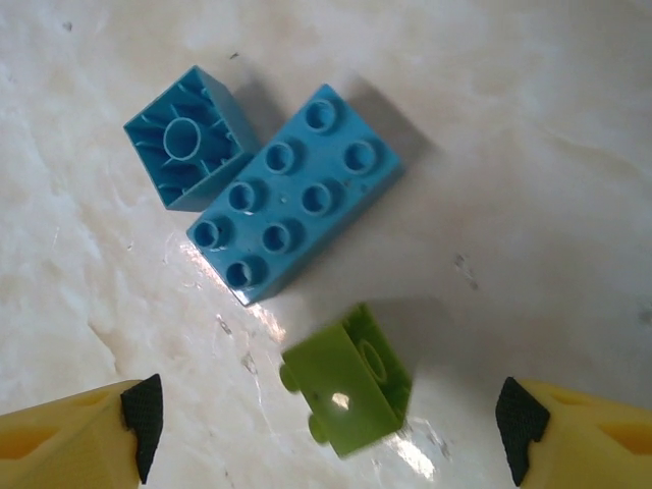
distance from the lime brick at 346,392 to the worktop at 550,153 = 88 mm.
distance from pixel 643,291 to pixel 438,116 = 76 mm.
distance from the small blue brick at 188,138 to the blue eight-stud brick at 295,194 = 42 mm.
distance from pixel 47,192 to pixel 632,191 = 210 mm.
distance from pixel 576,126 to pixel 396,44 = 58 mm.
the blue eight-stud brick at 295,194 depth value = 116 mm.
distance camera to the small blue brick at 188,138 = 127 mm.
